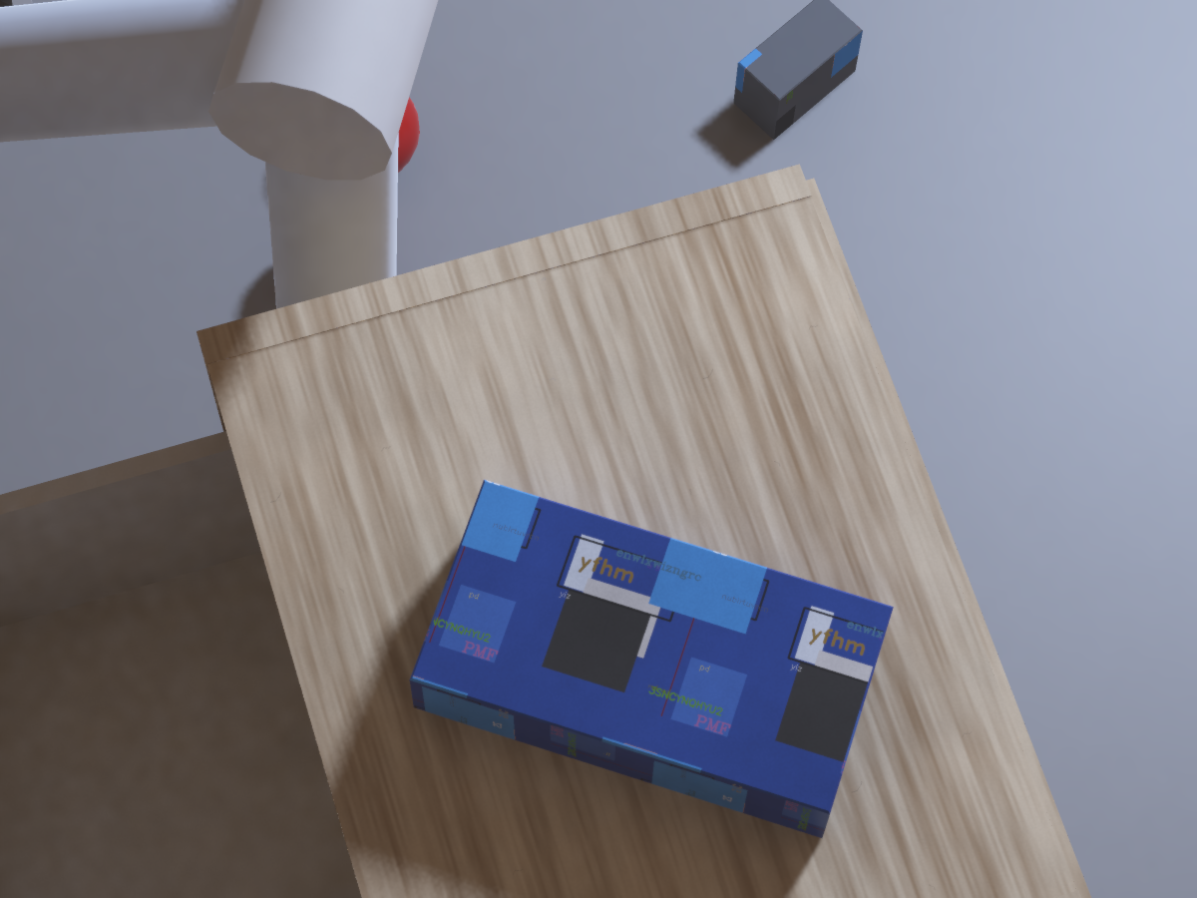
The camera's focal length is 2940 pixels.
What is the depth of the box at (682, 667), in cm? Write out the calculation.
Real size: about 15.2 cm
Opposite edges: (441, 593), (857, 722)
Size in pixels = sqrt((857 - 441)^2 + (722 - 593)^2) = 436 px
Depth = focal length * real size / size in pixels = 2940 * 15.2 / 436 = 102.5 cm
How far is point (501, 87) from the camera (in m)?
1.904
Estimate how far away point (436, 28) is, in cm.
192.1
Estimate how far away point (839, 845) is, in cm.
103.7
